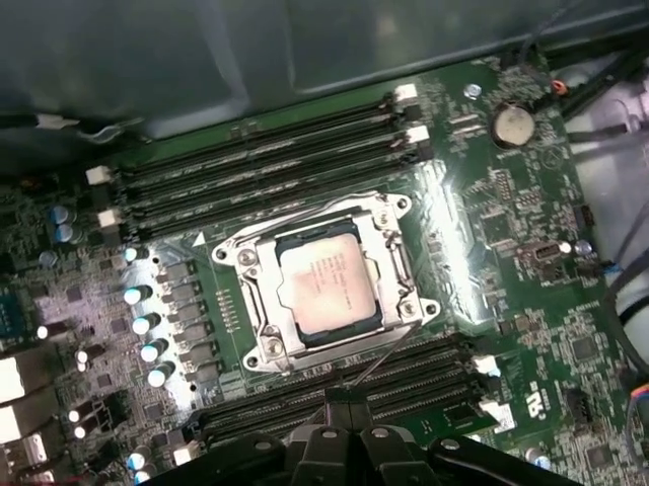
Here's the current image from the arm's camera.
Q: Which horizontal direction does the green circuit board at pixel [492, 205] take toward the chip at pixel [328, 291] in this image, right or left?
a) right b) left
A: b) left
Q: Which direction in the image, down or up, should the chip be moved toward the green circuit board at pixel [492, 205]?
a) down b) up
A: b) up
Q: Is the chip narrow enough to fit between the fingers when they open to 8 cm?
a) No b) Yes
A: b) Yes
